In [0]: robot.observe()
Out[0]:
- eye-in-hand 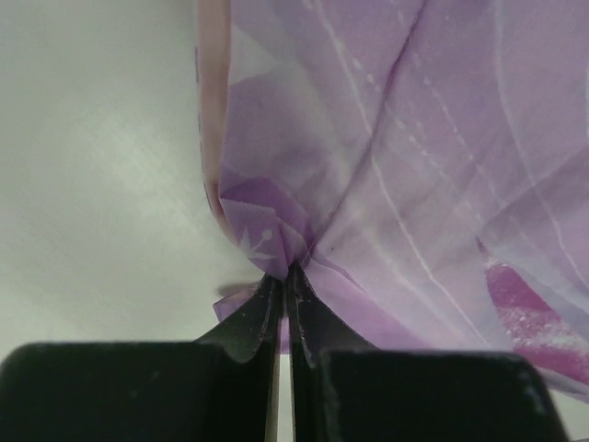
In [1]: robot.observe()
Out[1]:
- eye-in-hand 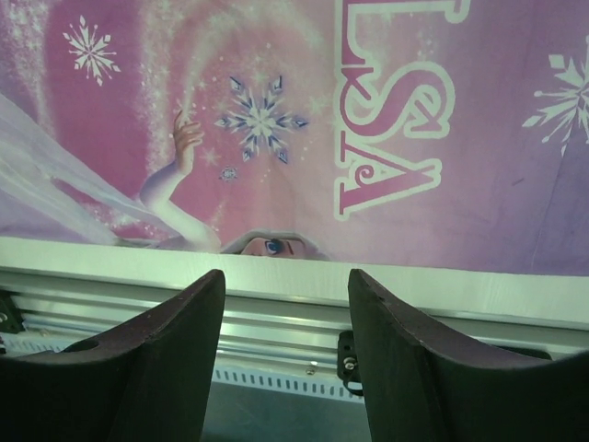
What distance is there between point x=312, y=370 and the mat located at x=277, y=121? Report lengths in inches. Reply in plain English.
11.3 inches or so.
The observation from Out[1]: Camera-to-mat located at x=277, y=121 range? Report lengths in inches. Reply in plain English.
Roughly 10.4 inches from the viewpoint.
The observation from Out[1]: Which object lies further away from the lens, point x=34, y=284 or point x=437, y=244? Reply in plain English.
My answer is point x=34, y=284.
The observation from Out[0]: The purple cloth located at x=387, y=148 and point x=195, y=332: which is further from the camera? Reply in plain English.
Point x=195, y=332 is the farther one.
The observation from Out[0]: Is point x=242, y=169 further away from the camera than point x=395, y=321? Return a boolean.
false
